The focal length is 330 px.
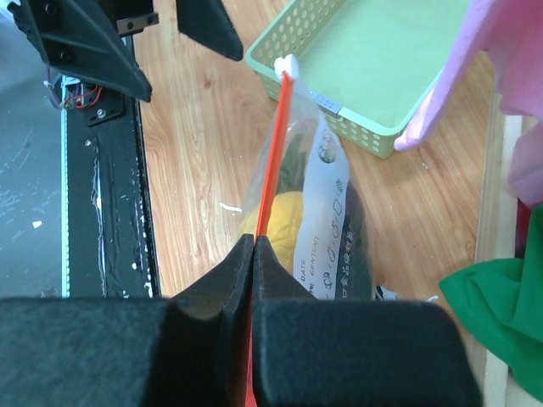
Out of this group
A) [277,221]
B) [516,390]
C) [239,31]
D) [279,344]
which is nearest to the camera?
[279,344]

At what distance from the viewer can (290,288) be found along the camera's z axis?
8.7cm

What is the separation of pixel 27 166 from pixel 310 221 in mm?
537

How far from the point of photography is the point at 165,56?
547mm

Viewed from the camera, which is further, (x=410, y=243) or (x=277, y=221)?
(x=410, y=243)

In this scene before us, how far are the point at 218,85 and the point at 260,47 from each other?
116 mm

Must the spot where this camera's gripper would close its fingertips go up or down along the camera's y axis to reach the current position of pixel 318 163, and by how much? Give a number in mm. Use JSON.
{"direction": "up", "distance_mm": 43}

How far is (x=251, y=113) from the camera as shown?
471 millimetres

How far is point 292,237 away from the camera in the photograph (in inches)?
7.17

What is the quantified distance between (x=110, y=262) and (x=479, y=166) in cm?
47.5

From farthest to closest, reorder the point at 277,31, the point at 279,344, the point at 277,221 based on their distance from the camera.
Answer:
the point at 277,31 > the point at 277,221 > the point at 279,344

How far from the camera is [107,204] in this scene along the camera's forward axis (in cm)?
47.2

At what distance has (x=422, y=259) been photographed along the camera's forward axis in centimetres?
35.8

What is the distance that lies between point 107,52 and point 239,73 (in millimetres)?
313

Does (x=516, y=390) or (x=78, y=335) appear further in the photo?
(x=516, y=390)

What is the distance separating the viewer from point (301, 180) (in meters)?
0.195

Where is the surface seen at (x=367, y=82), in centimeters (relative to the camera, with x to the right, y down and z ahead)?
(13.3, -16.0, 44.3)

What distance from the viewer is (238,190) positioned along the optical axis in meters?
0.435

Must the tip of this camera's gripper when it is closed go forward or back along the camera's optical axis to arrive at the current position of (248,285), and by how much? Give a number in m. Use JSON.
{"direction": "back", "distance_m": 0.055}

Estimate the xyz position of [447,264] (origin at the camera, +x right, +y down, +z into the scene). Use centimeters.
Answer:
(19.1, 6.8, 35.1)

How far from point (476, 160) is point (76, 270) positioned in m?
0.526

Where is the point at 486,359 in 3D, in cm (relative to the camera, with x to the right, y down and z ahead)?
(18.2, 13.3, 27.4)

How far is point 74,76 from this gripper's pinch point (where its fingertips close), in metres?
0.188

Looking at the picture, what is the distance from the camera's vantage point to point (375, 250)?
1.221ft

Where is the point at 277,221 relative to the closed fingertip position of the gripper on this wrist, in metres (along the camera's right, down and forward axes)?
(0.011, -0.009, 0.029)

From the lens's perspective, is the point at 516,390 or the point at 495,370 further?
the point at 516,390

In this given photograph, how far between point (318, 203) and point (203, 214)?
26.0 cm
